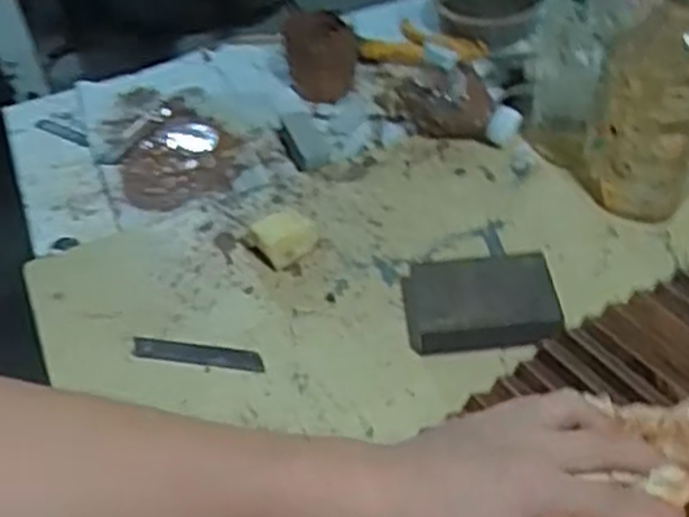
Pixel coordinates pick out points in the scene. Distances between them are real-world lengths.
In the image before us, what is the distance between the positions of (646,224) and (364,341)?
0.806 feet

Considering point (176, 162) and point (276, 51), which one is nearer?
point (176, 162)

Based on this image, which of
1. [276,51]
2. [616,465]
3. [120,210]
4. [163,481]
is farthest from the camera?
[276,51]

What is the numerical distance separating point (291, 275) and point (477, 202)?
0.542 feet

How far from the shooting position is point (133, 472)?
365 mm

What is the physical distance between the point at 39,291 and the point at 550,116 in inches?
17.31

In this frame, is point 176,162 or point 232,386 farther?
point 176,162

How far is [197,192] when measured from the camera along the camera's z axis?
0.750 m

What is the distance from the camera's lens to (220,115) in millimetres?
826

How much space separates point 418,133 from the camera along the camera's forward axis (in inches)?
29.84

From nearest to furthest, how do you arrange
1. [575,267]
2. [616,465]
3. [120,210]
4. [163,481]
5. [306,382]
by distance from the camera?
[163,481]
[616,465]
[306,382]
[575,267]
[120,210]

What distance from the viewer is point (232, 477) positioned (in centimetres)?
37.6

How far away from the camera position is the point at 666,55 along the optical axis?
0.572 meters

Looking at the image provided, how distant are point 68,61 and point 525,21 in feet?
3.106

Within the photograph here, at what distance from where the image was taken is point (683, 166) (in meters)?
0.627

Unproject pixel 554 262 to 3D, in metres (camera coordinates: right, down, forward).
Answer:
(0.160, 0.003, 0.651)

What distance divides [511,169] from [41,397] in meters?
0.467

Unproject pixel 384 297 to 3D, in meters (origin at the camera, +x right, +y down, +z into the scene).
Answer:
(0.030, 0.029, 0.633)

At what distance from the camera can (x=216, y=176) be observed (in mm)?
776

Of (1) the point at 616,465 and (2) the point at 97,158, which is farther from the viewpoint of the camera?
(2) the point at 97,158

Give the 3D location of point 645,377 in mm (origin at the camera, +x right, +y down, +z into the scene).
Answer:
(177, 70, 503)

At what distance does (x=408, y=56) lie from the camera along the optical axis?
86.1 centimetres

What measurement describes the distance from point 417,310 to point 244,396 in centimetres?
13.2
